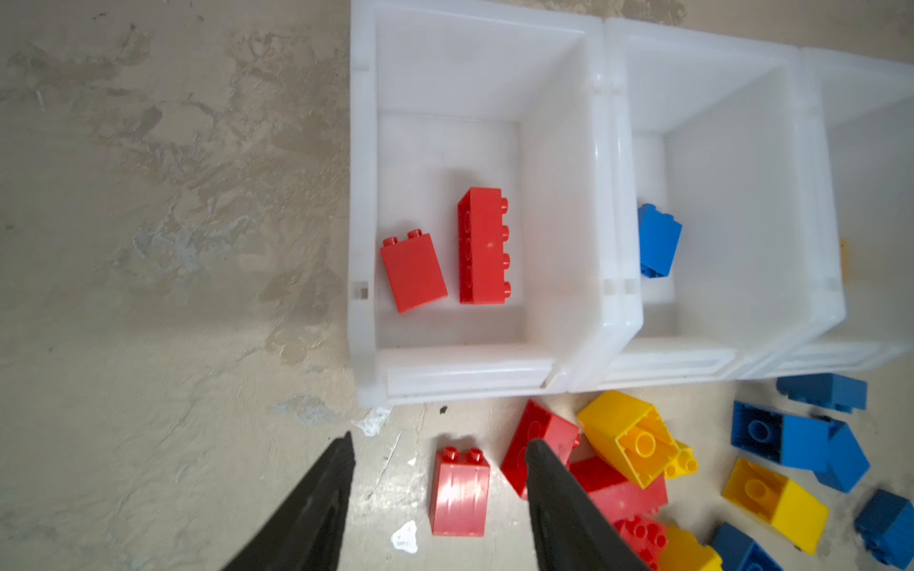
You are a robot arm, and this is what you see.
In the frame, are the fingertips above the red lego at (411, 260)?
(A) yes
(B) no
B
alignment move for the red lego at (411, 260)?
17mm left, then 10mm up.
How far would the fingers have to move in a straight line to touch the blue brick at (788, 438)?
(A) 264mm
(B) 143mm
A
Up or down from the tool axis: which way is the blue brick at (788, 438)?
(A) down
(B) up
A
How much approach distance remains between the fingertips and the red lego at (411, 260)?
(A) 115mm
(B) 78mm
A
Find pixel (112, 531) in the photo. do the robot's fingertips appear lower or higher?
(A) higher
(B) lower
A
